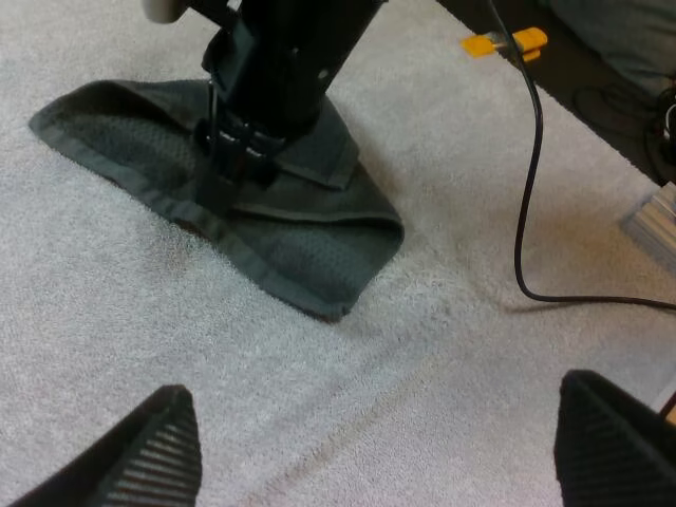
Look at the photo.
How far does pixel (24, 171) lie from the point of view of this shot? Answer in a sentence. Relative to the camera, pixel (24, 171) sits at a depth of 46.6 cm.
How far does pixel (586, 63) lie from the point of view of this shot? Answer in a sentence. Relative to the camera, pixel (586, 63) sits at a depth of 120.2 cm.
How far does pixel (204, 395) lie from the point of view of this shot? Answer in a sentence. Relative to the camera, pixel (204, 395) sits at a depth of 40.7 cm.
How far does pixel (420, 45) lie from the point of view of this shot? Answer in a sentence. Relative to the camera, pixel (420, 45) sits at a depth of 68.5 cm.
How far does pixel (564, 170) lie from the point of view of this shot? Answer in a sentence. Relative to the camera, pixel (564, 170) sits at a depth of 63.1 cm.
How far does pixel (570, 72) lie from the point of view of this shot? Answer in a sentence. Relative to the camera, pixel (570, 72) sits at a depth of 117.1 cm.
